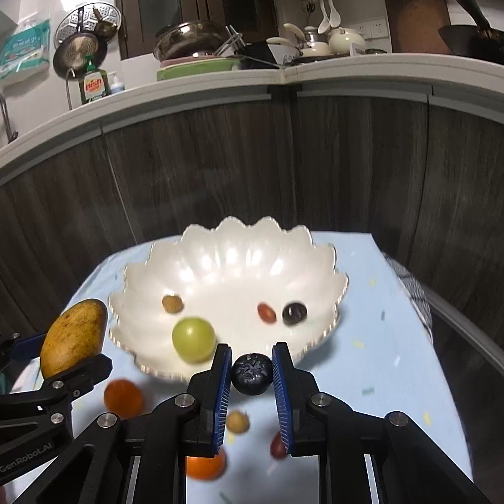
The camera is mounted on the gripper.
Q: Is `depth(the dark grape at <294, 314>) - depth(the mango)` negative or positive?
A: Positive
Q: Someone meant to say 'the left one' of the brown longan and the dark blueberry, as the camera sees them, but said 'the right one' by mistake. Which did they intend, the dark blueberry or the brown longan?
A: The brown longan
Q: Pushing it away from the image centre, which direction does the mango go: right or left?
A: Left
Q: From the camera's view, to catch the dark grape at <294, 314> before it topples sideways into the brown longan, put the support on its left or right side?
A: Left
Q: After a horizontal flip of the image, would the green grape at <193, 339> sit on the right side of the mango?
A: No
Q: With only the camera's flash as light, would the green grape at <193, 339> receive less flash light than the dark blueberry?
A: Yes
